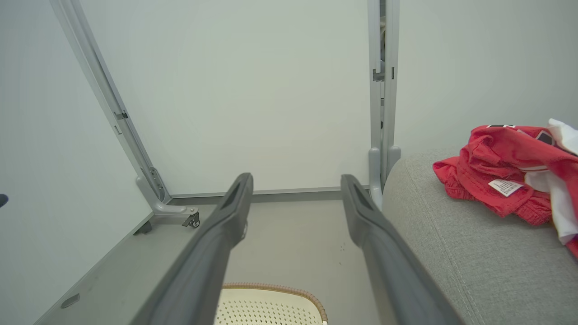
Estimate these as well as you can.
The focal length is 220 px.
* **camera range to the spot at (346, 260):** 67cm
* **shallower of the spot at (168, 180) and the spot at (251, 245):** The spot at (251, 245)
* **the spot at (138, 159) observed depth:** 94cm
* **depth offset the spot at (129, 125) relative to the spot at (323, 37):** 25cm
